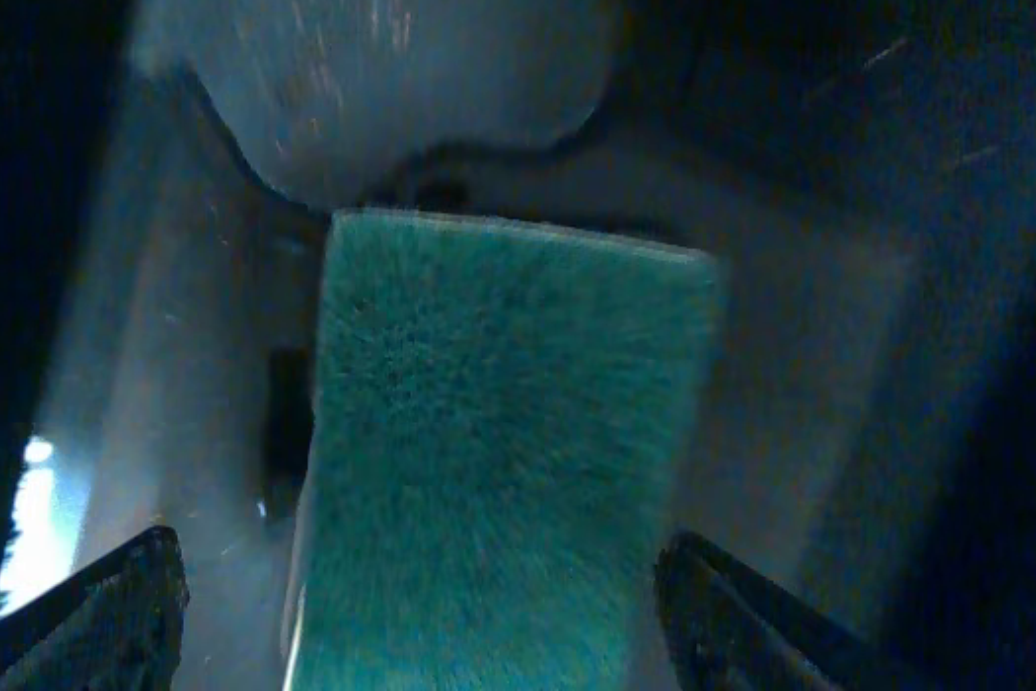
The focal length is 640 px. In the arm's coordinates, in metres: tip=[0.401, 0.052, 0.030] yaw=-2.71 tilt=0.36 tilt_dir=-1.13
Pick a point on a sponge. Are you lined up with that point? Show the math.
Sponge: pixel (508, 435)
Where the gripper would land: (417, 559)
Gap right in the image ≈ 0.013 m
Gap up in the image ≈ 0.019 m
Image right, in the arm's axes = (cos(yaw), sin(yaw)) = (cos(-2.71), sin(-2.71)) = (-0.908, -0.418)
Image up, in the arm's axes = (-sin(yaw), cos(yaw)) = (0.418, -0.908)
Move = gap right · image right + gap up · image up = 0.013 · (-0.908, -0.418) + 0.019 · (0.418, -0.908) = (-0.004, -0.023) m
Goal = tip + move = (0.401, 0.052) + (-0.004, -0.023) = (0.397, 0.029) m
Distance to move = √((-0.004)² + (-0.023)²) = 0.023 m
Lined up (within 0.02 m)? 0.023 ≥ 0.02, so no
